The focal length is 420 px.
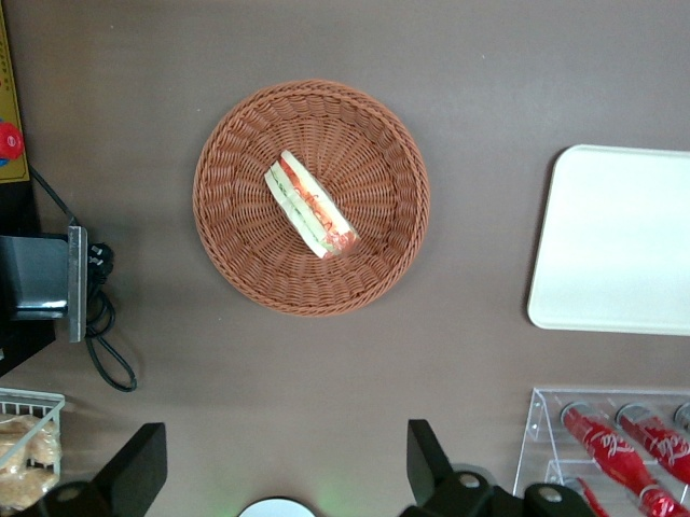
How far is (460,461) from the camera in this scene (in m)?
0.69

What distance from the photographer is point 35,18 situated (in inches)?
19.83

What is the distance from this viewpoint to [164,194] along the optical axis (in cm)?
56.1

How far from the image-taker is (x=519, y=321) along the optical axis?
0.62 m

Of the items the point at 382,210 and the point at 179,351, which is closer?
the point at 382,210

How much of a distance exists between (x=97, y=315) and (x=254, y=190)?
292mm

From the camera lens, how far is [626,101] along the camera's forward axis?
54.9cm

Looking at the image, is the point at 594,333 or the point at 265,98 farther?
the point at 594,333

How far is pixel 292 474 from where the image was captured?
68.1 centimetres

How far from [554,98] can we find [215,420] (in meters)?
0.67

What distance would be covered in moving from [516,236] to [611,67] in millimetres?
244

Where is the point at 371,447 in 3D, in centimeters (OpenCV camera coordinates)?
(3.8, 29.7, 67.3)

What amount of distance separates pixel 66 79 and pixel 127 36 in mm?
96

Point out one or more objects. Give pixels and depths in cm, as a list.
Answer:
- sandwich (313,206): 48.8 cm

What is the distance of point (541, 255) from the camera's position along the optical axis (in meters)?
0.59

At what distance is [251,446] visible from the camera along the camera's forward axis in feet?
2.18

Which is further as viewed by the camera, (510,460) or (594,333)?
(510,460)

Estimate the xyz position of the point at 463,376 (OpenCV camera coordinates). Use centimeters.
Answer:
(17.8, 17.4, 64.5)
